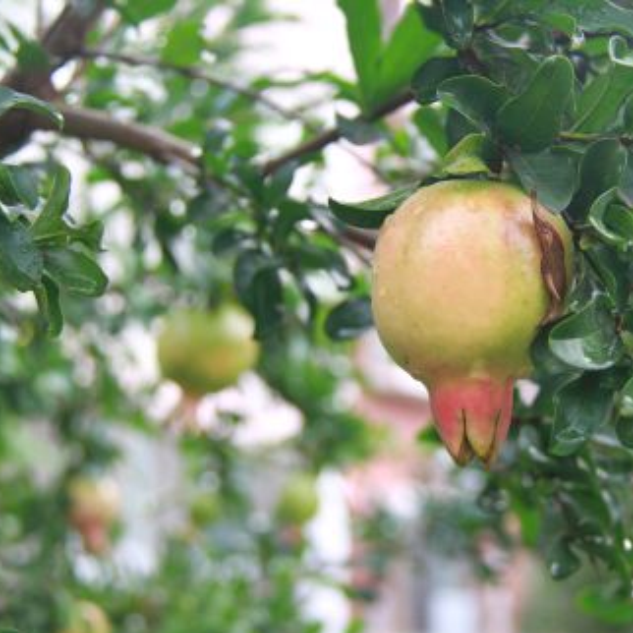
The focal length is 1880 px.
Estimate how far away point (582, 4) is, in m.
0.649
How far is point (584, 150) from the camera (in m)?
0.633
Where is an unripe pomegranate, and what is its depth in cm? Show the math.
Pixel: (468, 301)
Edge pixels: (460, 462), (474, 181)
Apparent size = √((474 - 460)² + (462 - 181)²) = 281 px
Actual size ≈ 9.0 cm
Distance = focal length × actual size / apparent size = 1880 × 9.0 / 281 = 60.2 cm
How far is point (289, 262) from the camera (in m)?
0.857
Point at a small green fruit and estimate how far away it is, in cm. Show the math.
Pixel: (207, 348)
Edge pixels: (160, 362), (252, 333)
Apparent size = √((252 - 160)² + (362 - 333)²) = 96 px
Actual size ≈ 6.0 cm
Distance = focal length × actual size / apparent size = 1880 × 6.0 / 96 = 117.5 cm
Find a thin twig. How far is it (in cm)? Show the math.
Pixel: (191, 75)
Edge pixels: (83, 50), (297, 115)
Apparent size = √((297 - 83)² + (115 - 50)²) = 224 px
Actual size ≈ 11.3 cm
Distance = focal length × actual size / apparent size = 1880 × 11.3 / 224 = 94.8 cm
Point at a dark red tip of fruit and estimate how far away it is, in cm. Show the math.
Pixel: (472, 415)
Edge pixels: (468, 378), (476, 457)
Apparent size = √((476 - 468)² + (457 - 378)²) = 79 px
Actual size ≈ 2.6 cm
Distance = focal length × actual size / apparent size = 1880 × 2.6 / 79 = 61.9 cm
